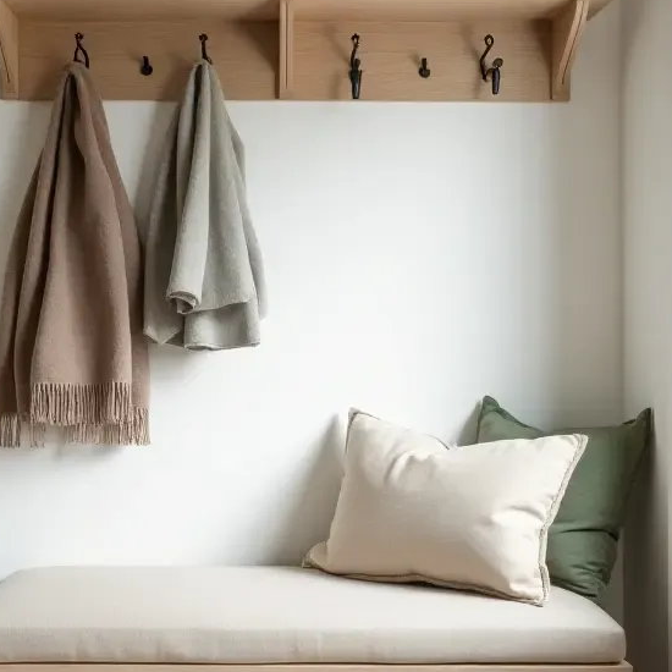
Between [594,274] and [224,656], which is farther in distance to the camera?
[594,274]

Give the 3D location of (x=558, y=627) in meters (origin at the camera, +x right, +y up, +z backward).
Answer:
(0.41, -0.54, -1.99)

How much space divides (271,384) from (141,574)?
51 cm

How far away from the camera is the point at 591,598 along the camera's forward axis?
226cm

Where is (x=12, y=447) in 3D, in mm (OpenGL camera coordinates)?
(-714, -247, -2330)

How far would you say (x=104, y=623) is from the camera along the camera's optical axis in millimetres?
1957

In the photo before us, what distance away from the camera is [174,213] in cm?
232

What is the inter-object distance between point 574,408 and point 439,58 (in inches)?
33.2

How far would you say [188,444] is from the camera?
2395mm

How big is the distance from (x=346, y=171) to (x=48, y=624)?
45.8 inches

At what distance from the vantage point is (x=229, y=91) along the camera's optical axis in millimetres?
2398

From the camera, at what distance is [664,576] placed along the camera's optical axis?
2.21 m

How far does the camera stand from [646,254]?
231cm

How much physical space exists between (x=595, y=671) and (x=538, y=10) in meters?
1.37

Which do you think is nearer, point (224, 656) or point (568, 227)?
point (224, 656)

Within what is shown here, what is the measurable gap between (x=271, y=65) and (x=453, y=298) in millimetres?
661

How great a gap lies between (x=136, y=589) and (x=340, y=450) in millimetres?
566

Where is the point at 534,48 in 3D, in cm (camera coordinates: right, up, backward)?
(44, 64, -246)

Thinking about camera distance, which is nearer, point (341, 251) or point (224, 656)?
point (224, 656)

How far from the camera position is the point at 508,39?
8.04 feet

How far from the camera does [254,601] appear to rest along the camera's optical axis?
6.66 ft
